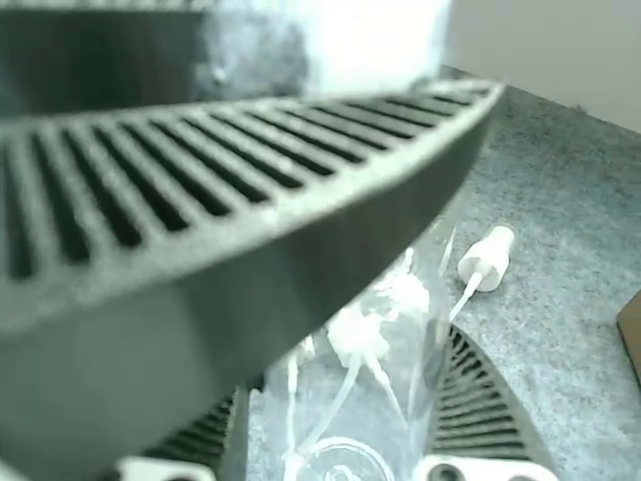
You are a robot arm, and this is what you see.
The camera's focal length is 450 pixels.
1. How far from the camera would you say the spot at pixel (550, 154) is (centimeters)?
33.9 cm
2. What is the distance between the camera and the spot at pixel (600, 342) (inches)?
9.2 in
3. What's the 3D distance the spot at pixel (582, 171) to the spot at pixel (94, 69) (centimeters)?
34.4 cm
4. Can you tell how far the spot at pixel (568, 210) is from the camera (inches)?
11.8 in
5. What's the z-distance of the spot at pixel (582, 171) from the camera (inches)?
13.0 in
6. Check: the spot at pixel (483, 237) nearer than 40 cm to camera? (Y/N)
Y
